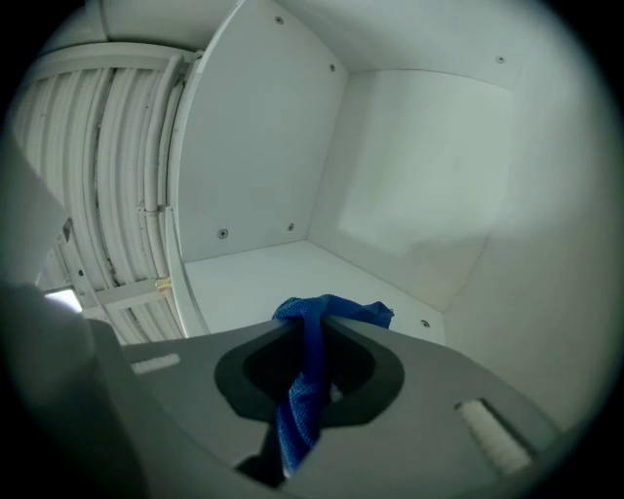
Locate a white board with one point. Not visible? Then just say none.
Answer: [264, 278]
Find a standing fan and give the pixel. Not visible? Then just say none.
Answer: none
